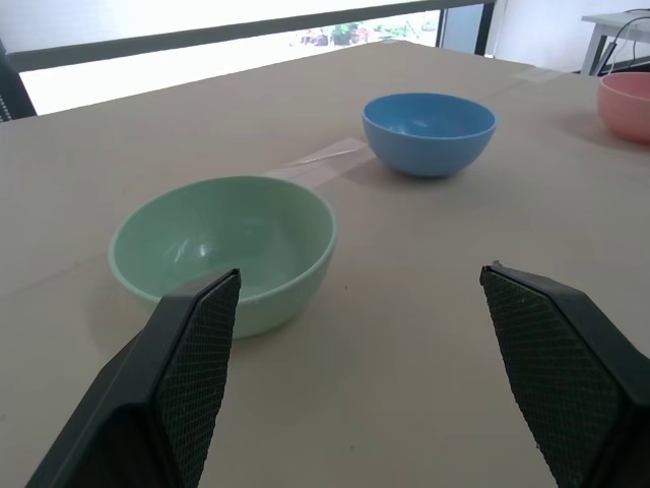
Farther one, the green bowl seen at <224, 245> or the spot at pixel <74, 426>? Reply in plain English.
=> From the camera's viewpoint, the farther of the green bowl seen at <224, 245> and the spot at pixel <74, 426> is the green bowl seen at <224, 245>.
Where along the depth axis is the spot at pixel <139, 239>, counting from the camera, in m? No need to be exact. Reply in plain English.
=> The camera sees the spot at pixel <139, 239> at a depth of 0.25m.
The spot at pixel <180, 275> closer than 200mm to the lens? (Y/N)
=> N.
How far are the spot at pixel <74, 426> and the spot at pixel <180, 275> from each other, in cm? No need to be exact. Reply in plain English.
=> The direct distance between the spot at pixel <74, 426> and the spot at pixel <180, 275> works out to 22cm.
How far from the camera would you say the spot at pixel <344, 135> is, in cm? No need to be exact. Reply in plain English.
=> The spot at pixel <344, 135> lies at roughly 50cm from the camera.
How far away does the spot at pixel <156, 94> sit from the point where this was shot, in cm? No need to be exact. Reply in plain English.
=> Looking through the camera, the spot at pixel <156, 94> is about 69cm away.
